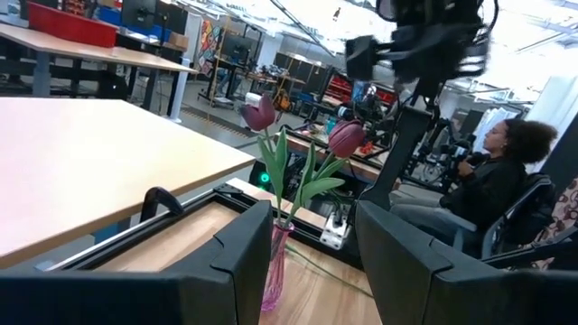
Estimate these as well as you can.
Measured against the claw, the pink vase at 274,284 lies left.
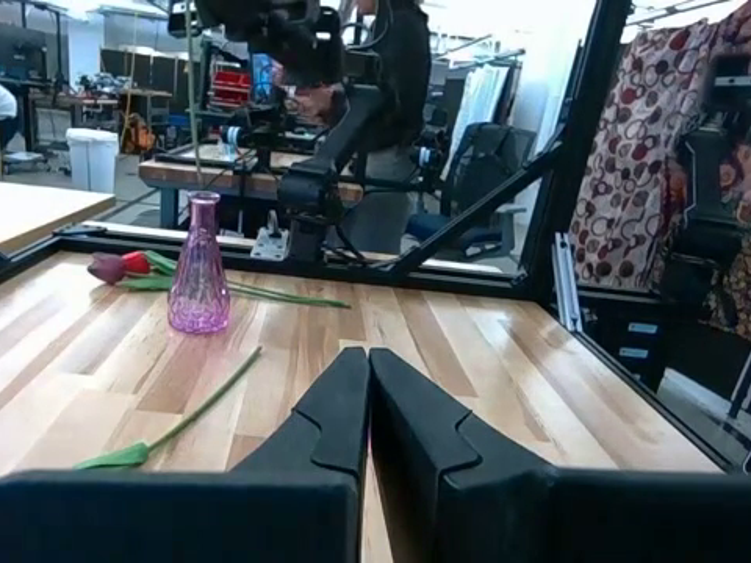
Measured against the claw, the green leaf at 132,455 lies left.
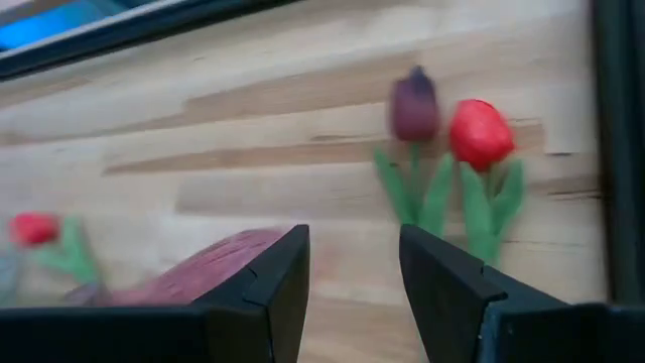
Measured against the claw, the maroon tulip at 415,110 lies right.
